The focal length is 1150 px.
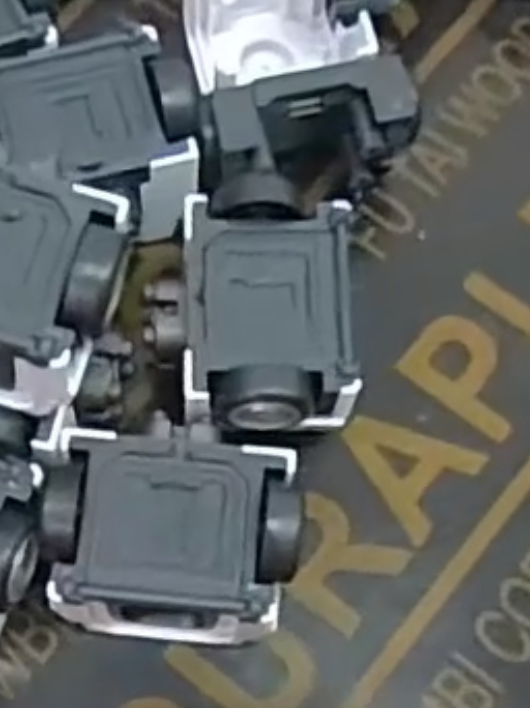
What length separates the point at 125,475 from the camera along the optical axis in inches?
10.72

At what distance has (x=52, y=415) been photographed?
27.7 cm

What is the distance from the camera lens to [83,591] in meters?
0.26

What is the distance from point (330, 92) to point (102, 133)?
6.2 centimetres

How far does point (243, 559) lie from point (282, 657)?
45mm

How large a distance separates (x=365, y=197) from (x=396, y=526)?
102mm

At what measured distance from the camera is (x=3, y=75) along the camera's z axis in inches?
12.45

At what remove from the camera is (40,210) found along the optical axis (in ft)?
0.84

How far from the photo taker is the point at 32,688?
29.1 centimetres

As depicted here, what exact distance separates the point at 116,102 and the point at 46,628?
14.2cm

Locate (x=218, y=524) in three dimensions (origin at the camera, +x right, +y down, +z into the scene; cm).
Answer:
(-1.1, 4.0, 27.0)

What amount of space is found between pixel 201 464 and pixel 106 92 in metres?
0.11

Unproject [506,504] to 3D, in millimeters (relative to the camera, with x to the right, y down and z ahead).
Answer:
(66, 41, 318)

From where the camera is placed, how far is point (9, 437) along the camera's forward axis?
10.74 inches

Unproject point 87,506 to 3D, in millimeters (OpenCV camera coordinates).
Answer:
(-42, 36, 268)

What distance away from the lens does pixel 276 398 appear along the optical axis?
0.28 meters

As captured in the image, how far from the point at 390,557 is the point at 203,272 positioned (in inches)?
3.57

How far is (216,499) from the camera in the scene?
27.2 cm
